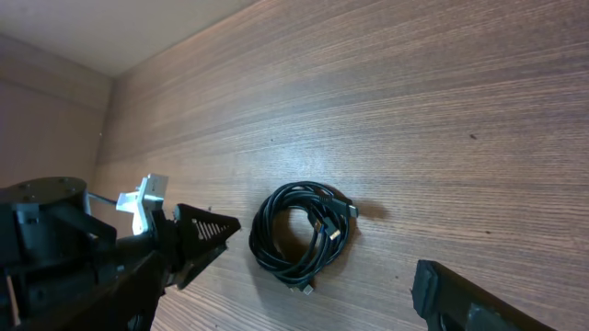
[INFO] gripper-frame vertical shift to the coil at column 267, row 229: down 6.6 in
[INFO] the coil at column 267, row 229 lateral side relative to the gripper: left
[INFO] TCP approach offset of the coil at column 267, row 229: 9.7 in
